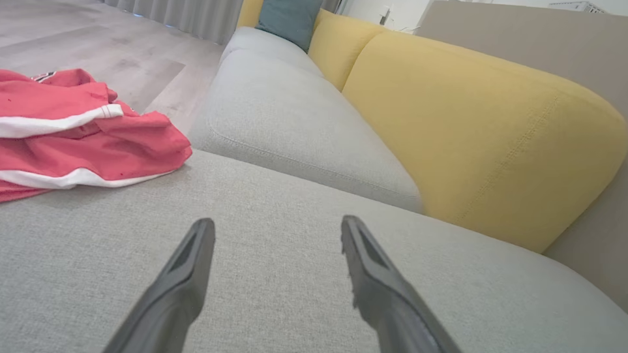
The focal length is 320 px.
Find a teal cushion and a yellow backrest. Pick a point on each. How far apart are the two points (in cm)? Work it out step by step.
Teal cushion: pixel (291, 6), depth ≈ 248.4 cm
Yellow backrest: pixel (506, 138), depth ≈ 65.2 cm
Difference across the image ≈ 143.3 cm
Depth difference = 248.4 - 65.2 = 183.2 cm
Distance = √(difference across the image² + depth difference²) = √(143.3² + 183.2²) = 232.6 cm
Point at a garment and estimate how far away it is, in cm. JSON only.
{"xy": [4, 137], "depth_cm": 27.6}
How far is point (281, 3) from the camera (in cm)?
247.2
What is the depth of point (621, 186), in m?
0.68
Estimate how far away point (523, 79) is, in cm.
67.9
